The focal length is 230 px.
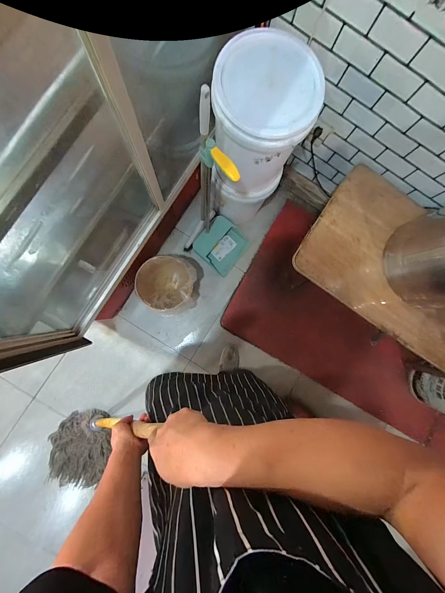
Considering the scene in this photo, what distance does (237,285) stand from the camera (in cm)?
140.7

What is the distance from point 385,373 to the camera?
1444 mm

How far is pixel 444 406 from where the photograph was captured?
125.1 centimetres

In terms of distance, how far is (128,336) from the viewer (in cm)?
131.0

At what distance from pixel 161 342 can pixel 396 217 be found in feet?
4.262

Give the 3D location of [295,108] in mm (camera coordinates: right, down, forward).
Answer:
(219, -561, 699)

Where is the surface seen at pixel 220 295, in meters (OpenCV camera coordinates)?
(-0.010, -0.005, 1.377)

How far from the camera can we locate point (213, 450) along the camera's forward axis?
27.1 centimetres

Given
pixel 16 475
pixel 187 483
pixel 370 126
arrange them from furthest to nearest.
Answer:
pixel 16 475 → pixel 370 126 → pixel 187 483

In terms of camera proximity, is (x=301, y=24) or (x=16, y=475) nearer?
(x=301, y=24)

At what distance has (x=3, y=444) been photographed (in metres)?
1.222

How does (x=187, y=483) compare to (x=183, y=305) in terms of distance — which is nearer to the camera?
(x=187, y=483)

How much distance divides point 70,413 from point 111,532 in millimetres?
1156

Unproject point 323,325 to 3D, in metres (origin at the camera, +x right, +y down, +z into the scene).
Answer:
(0.651, 0.184, 1.504)

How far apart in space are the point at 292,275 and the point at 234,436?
1.289 metres

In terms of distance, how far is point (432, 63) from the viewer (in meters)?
0.667

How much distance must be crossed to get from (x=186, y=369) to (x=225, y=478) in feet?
3.597

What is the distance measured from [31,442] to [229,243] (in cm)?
155.8

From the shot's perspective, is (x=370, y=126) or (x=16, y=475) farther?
(x=16, y=475)

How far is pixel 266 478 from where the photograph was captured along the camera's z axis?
24.3cm

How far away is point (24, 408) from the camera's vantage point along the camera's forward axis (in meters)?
1.245

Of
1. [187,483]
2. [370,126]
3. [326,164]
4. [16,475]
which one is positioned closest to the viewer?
[187,483]

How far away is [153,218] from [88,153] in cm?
30.1
